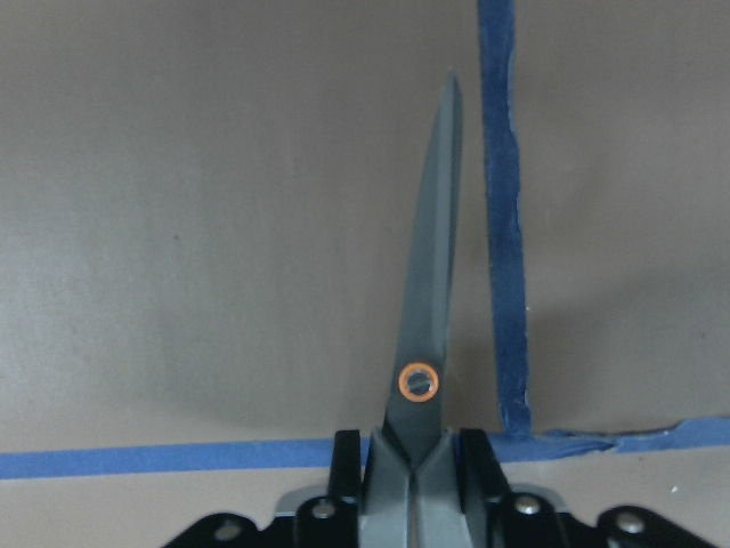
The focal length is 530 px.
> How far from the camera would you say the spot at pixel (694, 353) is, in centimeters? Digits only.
16
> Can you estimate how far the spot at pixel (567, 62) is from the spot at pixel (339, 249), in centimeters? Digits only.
9
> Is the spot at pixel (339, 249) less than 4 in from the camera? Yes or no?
no
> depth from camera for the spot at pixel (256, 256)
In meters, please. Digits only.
0.16
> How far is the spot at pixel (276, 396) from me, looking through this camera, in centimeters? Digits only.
17
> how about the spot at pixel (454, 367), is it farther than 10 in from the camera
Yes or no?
no
